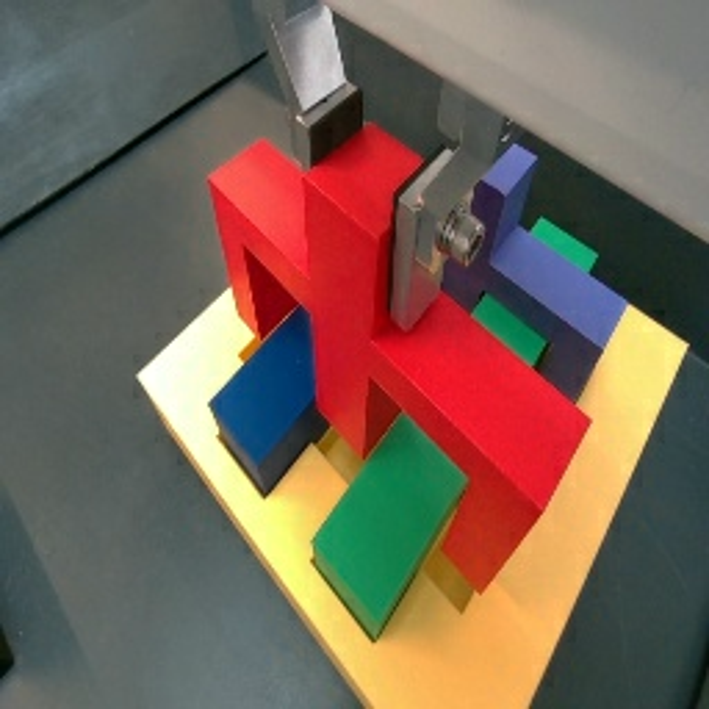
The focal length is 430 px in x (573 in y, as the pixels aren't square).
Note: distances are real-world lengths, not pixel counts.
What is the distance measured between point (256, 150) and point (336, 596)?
156 mm

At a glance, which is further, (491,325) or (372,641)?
(491,325)

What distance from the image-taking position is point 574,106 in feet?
0.21

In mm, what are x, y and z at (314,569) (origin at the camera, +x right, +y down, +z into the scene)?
(-15, 75, 200)

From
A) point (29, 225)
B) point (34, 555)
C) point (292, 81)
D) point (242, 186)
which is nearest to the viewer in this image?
point (292, 81)

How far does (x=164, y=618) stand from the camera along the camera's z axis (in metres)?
0.24

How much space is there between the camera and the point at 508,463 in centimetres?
12.7

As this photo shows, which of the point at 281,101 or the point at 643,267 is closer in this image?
the point at 643,267

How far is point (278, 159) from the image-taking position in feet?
0.63

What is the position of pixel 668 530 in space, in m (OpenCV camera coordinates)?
(0.194, 0.080, 0.257)

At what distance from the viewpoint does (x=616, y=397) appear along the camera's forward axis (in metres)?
0.24

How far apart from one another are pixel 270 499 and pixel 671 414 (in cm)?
27.1

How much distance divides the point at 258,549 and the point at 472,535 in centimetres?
10.7

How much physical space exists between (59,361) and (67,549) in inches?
4.48

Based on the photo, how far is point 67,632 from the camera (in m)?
0.24

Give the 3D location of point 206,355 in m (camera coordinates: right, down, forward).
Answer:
(-0.082, 0.001, 0.253)

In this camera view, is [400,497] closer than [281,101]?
Yes

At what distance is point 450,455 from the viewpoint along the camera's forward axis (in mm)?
144

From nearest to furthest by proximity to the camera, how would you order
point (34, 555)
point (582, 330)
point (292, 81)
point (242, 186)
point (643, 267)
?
point (292, 81) → point (242, 186) → point (582, 330) → point (34, 555) → point (643, 267)

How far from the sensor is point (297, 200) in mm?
180

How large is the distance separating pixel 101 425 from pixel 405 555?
22.9cm

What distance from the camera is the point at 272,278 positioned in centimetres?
22.1

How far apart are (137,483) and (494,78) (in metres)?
0.28
